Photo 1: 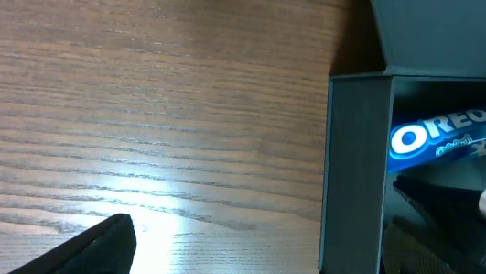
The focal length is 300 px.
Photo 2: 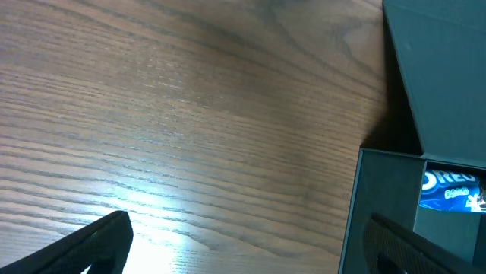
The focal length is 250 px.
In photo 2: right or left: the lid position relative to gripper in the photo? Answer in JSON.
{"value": "right"}

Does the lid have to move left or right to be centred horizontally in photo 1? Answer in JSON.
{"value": "left"}

